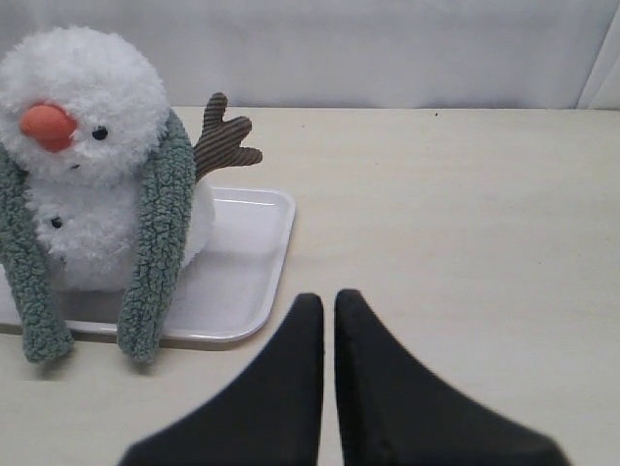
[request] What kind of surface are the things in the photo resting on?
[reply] They are resting on a pale, light-coloured flat tabletop.
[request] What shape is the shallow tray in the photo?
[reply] Rectangular with rounded corners
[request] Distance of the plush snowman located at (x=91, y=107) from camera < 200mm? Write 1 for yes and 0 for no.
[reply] 0
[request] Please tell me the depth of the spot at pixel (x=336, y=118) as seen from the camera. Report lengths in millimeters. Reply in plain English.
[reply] The spot at pixel (x=336, y=118) sits about 662mm away.
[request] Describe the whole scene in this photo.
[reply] A fluffy white plush snowman with an orange nose and a grey-green scarf sits on a shallow white tray at the left. The tray rests on a pale surface that is mostly empty on the right. Two dark gripper fingers reach in from the bottom of the view.
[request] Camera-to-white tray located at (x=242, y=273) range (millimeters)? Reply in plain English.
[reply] About 404mm from the camera.
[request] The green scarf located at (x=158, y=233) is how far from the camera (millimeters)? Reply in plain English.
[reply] I'd estimate 307mm.
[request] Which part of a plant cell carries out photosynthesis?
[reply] The chloroplast carries out photosynthesis in a plant cell.
